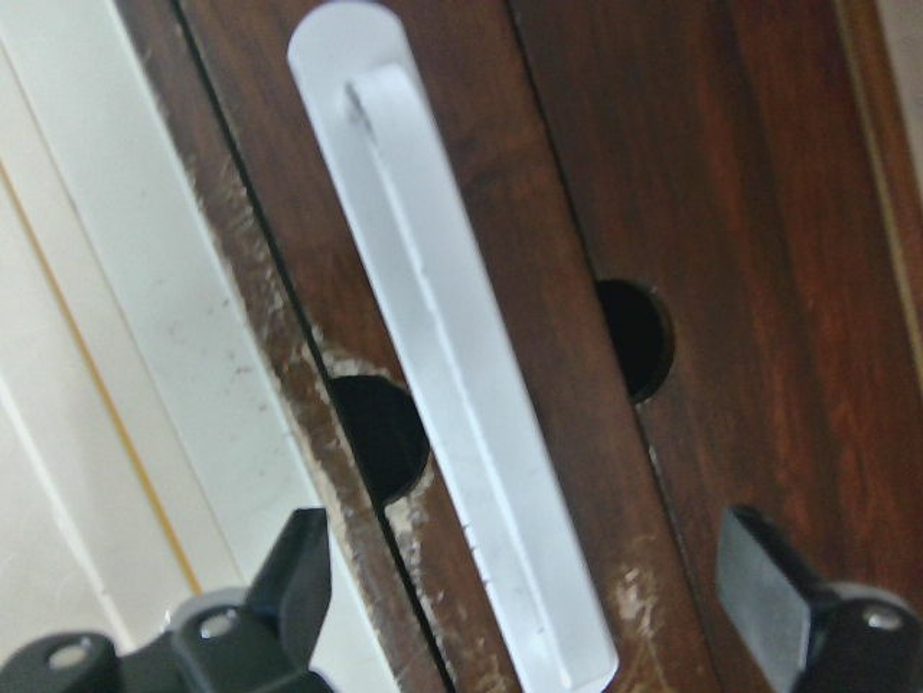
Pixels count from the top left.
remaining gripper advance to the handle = 2.9 cm
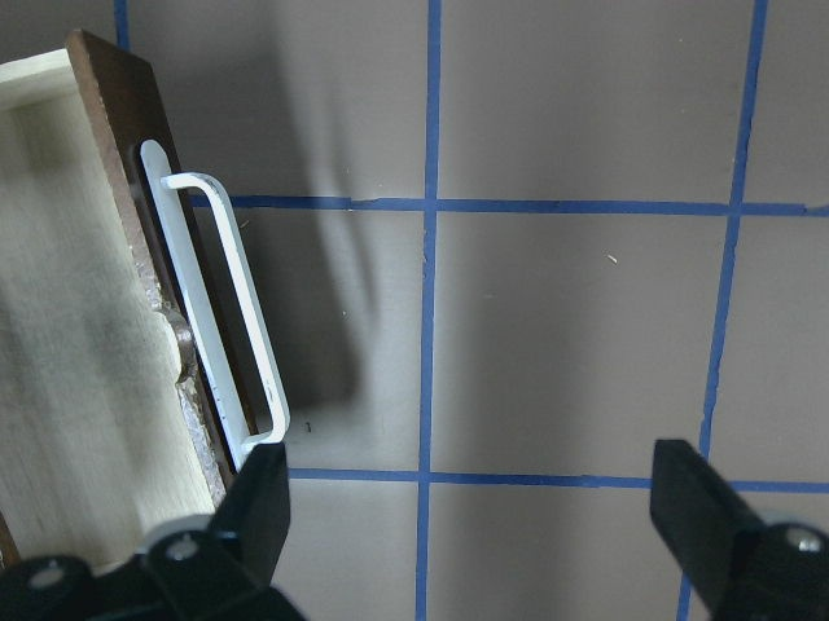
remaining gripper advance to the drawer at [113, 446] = 22.3 cm
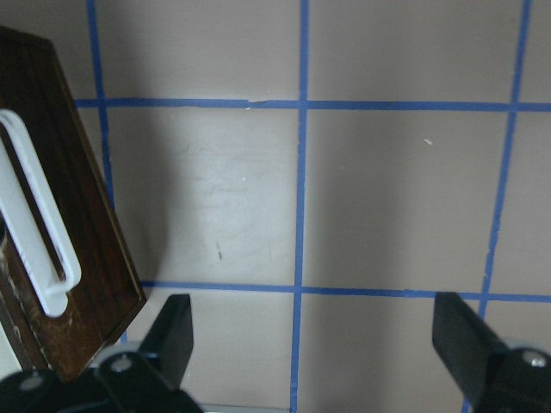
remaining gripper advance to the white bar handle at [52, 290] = 17.7 cm
